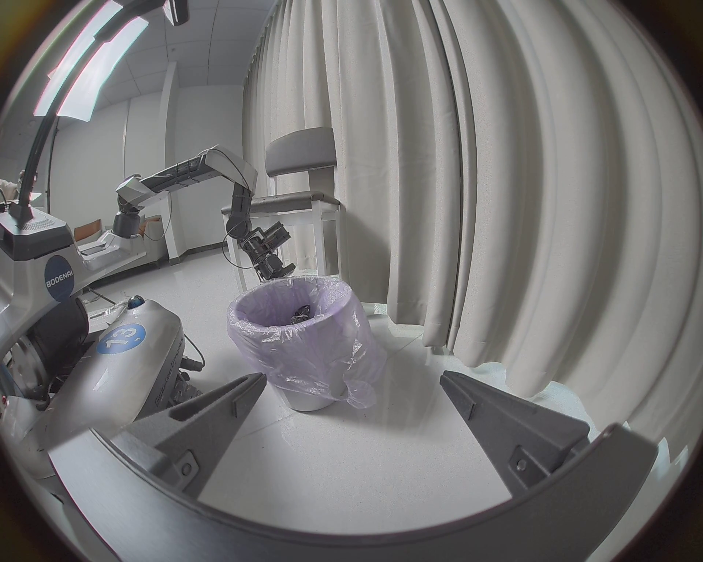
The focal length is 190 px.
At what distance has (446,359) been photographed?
18.39 inches

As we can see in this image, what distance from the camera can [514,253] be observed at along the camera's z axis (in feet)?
0.97

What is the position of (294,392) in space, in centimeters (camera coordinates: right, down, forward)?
(-10.8, 21.0, 32.1)

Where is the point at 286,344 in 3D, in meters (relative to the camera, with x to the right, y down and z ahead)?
(-0.091, 0.088, 0.251)

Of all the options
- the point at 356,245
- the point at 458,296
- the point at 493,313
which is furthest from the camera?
the point at 356,245

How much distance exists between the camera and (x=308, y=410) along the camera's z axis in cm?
35.4

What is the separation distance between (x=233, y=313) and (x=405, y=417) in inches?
15.30

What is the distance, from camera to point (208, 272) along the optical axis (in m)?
1.42

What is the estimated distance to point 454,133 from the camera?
0.948 ft

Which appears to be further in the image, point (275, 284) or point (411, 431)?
point (275, 284)

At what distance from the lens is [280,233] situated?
481 mm

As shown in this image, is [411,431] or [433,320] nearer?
[411,431]

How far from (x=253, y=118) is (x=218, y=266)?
2007 millimetres

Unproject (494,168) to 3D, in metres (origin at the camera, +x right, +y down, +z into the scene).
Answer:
(0.254, -0.201, 0.254)

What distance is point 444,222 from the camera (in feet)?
1.21

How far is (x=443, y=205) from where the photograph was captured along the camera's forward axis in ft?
1.17

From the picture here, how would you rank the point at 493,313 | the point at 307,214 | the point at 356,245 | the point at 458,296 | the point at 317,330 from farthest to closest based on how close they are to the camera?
the point at 356,245, the point at 307,214, the point at 458,296, the point at 493,313, the point at 317,330

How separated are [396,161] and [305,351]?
483mm

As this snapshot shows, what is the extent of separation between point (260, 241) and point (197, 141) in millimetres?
3236

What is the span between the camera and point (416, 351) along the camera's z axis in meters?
0.52

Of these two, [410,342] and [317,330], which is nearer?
[317,330]

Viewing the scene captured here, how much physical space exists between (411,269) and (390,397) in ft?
1.12

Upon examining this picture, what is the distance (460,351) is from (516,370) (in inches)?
5.61
